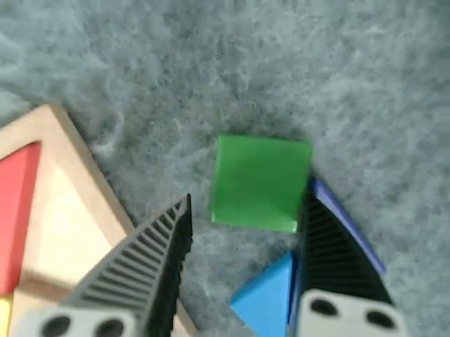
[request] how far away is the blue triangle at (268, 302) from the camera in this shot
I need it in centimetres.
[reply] Around 13.2 centimetres.
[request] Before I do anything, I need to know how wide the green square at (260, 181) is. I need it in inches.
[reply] Just about 1.4 inches.
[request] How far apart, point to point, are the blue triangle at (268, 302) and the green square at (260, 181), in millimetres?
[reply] About 52 millimetres.
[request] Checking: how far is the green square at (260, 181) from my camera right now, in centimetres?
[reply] It's about 11.9 centimetres away.
